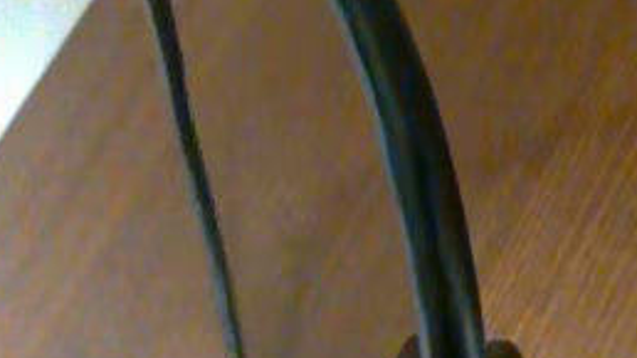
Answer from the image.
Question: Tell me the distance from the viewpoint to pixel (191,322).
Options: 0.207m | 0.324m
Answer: 0.324m

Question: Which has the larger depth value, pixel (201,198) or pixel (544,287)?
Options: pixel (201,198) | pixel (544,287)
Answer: pixel (201,198)

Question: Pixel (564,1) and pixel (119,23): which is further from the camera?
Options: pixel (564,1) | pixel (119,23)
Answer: pixel (119,23)

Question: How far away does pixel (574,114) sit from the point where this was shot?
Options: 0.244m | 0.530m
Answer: 0.244m

